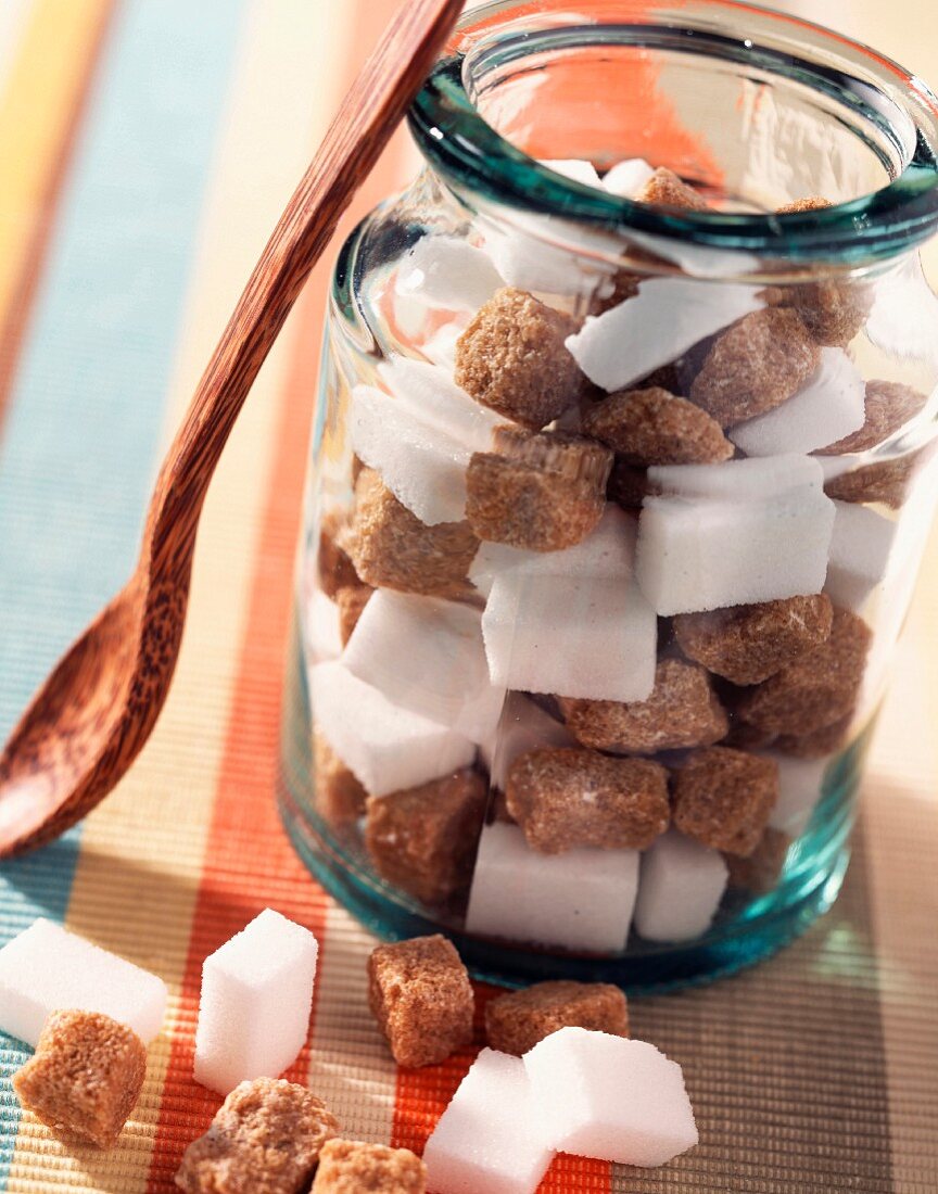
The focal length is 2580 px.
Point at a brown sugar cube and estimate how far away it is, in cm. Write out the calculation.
Pixel: (586, 800)
Opposite edges: (506, 792), (669, 808)
Apparent size = sqrt((669 - 506)^2 + (808 - 792)^2) = 164 px
Real size ≈ 1.7 cm
Distance = focal length * real size / apparent size = 2580 * 1.7 / 164 = 26.7 cm
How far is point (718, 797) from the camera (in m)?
0.269
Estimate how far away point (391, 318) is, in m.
0.265
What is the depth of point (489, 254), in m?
0.258
